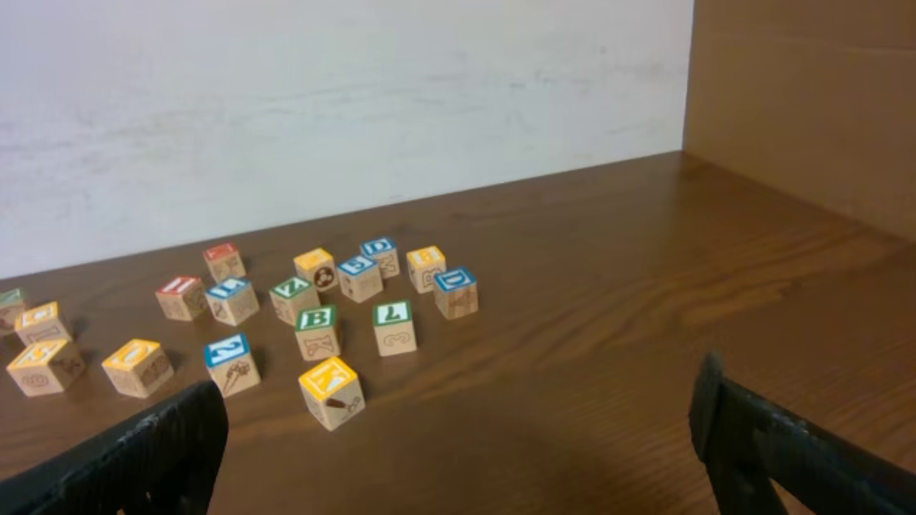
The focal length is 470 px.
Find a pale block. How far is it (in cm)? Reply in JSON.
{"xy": [138, 369], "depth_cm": 33.7}
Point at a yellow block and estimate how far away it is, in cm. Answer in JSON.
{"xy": [332, 374], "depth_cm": 31.0}
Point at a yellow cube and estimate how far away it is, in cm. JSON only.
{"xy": [49, 365], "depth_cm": 34.9}
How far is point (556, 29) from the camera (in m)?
0.596
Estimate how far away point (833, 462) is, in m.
0.061
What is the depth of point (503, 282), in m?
0.444
